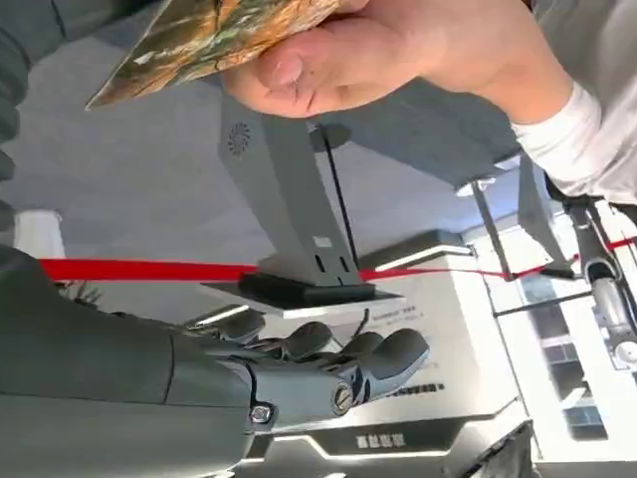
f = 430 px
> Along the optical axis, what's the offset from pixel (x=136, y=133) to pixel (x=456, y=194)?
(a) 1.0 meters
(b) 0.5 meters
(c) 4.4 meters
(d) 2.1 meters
(d) 2.1 meters
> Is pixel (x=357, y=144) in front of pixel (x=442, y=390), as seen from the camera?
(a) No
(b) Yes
(b) Yes
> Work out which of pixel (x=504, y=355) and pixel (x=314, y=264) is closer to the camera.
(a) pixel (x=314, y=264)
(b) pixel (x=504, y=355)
(a) pixel (x=314, y=264)
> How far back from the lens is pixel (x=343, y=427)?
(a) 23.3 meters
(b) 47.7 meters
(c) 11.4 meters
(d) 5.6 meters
(d) 5.6 meters
